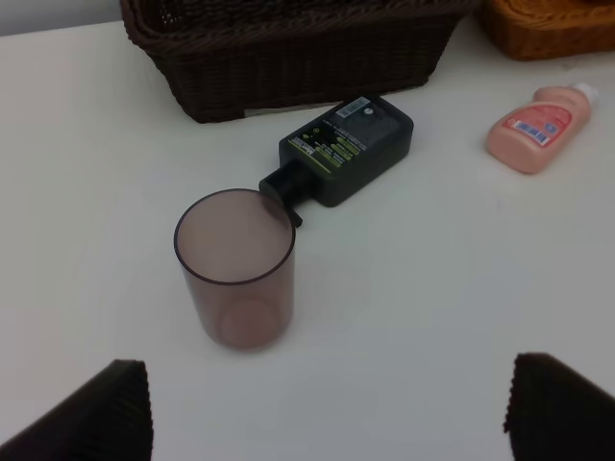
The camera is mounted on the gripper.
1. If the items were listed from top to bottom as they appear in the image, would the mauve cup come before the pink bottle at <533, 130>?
No.
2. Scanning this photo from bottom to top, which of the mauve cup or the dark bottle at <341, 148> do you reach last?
The dark bottle.
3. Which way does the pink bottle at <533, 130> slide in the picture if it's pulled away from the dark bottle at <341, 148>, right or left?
Right.
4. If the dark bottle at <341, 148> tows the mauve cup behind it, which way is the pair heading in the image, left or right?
Right.
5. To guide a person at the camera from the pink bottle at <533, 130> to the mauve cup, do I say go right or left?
Left.
